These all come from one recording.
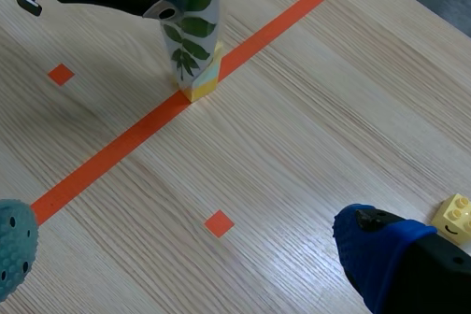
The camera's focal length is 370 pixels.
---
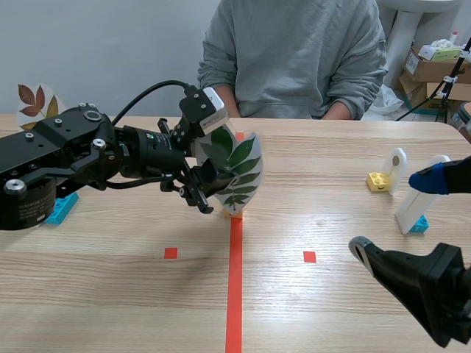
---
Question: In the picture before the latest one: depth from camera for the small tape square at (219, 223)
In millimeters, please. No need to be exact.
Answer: 329

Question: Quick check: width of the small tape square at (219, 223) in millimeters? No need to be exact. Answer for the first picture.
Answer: 21

